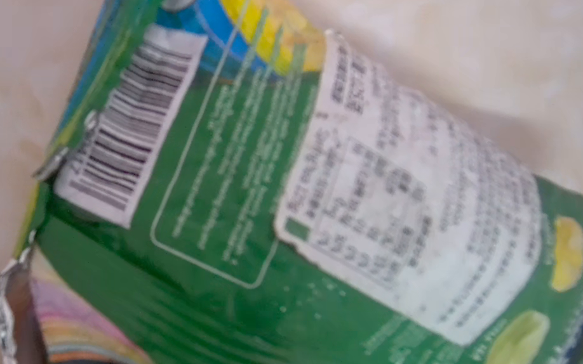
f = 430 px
Is the spot at 37,95 at a shallower depth than the spot at 477,255?

yes

distance from camera to the spot at 514,96?

14.8 cm

How far does the spot at 192,128 lie from the point of view of this shot?

7.7 cm

Calculate the distance from the spot at 192,128 to the spot at 477,255.

6.5 cm

From the camera, how far is the spot at 323,236?

8.7 cm

distance from camera to the spot at 482,309?

10.6 cm

distance from camera to the spot at 484,232?

10.4 cm

Work out how far the spot at 514,96 is from the spot at 323,236.

8.8 cm

